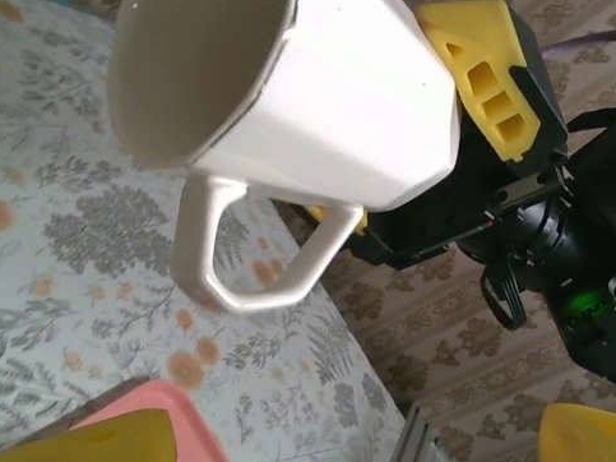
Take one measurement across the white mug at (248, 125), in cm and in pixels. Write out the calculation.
Actual span ≈ 11.2 cm
Edges: (114, 125), (457, 125)
Span in pixels = 457 - 114 = 343 px
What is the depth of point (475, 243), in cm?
25.5
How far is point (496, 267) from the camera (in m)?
0.272
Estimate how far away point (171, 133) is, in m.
0.130
